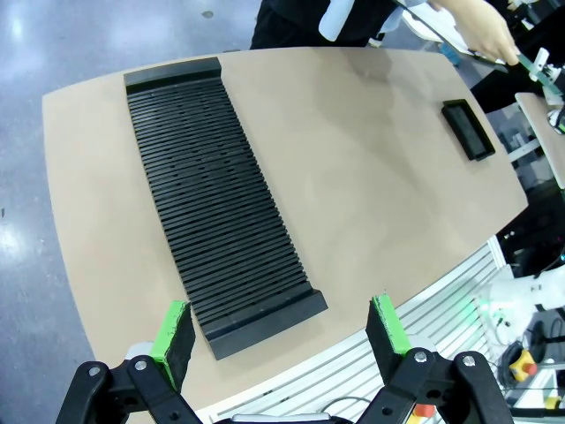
**Estimate how far from the lens the spot at pixel x=147, y=269 is. No need to be exact.**
43cm.

**Tell me: the spot at pixel x=177, y=105 or the bench at x=371, y=177, which is nearer the camera?**
It looks like the spot at pixel x=177, y=105 is nearer.

**How far into the scene is the spot at pixel x=286, y=97, counting from the camera? No need to be exact.**
62cm, roughly.

**Estimate the real-world distance between the spot at pixel x=395, y=112 and the bench at x=371, y=177. No need to be exact.**
Approximately 22cm.

**How far off is the spot at pixel x=177, y=105 from the spot at pixel x=86, y=146? No need to be exact.**
Approximately 17cm.

**Give me the depth of the spot at pixel x=395, y=112. No need to be exact.**
Depth: 72cm.

**Depth of the spot at pixel x=86, y=146 from the viewer? No need to be exact.**
45cm.

